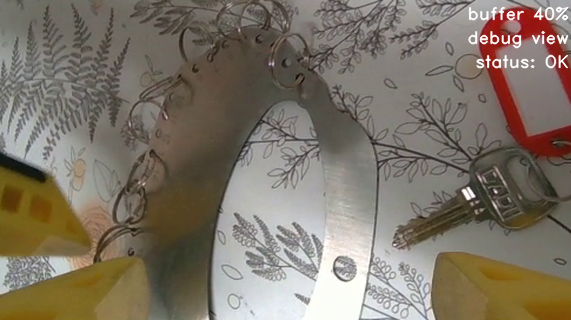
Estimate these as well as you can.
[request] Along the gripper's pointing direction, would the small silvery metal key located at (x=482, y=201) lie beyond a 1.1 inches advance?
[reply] Yes
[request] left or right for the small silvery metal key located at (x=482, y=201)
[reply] Right
